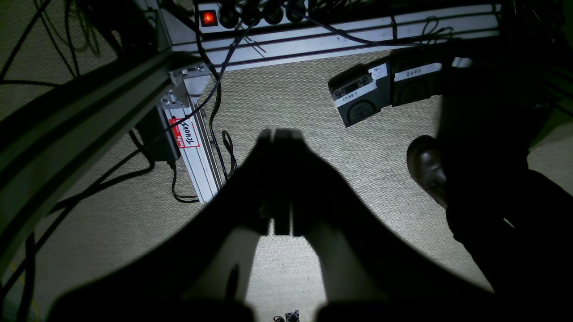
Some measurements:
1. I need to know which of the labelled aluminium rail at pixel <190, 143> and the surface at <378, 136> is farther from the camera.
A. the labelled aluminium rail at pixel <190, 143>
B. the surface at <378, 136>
B
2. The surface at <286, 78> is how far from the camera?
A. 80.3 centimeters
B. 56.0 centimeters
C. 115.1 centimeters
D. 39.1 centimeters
B
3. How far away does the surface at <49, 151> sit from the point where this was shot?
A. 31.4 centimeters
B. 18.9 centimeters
B
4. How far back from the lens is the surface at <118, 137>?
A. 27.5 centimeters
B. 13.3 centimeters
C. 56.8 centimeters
A
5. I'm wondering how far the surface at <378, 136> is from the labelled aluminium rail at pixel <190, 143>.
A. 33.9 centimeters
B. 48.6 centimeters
B
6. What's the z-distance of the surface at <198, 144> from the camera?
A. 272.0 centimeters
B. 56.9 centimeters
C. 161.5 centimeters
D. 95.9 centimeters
B
